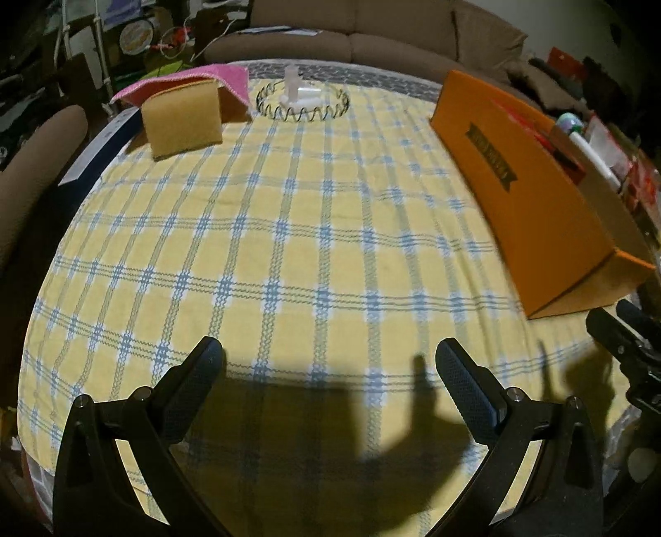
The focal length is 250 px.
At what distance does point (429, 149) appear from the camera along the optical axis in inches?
9.89

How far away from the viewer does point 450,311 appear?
0.488 ft

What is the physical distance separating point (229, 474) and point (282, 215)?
0.17 m

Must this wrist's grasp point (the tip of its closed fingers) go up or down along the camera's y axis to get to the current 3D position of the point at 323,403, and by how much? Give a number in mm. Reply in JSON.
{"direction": "down", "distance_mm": 33}

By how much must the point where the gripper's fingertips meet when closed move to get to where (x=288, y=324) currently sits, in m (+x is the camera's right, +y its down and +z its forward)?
(-0.021, -0.004, 0.006)

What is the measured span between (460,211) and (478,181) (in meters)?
0.05

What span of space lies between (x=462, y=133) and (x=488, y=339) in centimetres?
22.2

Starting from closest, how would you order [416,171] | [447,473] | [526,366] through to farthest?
[447,473]
[526,366]
[416,171]

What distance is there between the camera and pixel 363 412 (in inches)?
4.50

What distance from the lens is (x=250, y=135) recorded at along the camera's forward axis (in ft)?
0.76

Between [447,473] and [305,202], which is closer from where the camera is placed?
[447,473]

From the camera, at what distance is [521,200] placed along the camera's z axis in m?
0.16

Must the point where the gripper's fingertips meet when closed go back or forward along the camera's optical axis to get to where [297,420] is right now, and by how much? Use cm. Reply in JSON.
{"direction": "back", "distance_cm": 2.1}

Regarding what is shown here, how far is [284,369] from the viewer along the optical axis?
4.85 inches

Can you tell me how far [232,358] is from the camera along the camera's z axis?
0.12 meters

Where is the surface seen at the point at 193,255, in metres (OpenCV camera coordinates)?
(-0.089, -0.009, 0.153)

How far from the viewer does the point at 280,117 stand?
0.26 meters

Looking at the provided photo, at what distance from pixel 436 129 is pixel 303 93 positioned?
187 millimetres

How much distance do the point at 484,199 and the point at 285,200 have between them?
18.3cm

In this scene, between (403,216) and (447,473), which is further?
(403,216)

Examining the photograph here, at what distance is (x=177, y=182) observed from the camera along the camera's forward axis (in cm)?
18.6

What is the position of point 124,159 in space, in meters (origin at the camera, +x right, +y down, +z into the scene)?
(-0.230, -0.123, 0.202)

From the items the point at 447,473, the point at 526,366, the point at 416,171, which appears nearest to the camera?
the point at 447,473

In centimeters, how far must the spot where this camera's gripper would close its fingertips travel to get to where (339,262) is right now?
4.9

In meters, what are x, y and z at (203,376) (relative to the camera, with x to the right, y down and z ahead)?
(-0.049, 0.043, 0.086)

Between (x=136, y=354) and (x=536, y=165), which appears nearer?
(x=136, y=354)

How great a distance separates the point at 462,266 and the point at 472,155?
0.451 ft
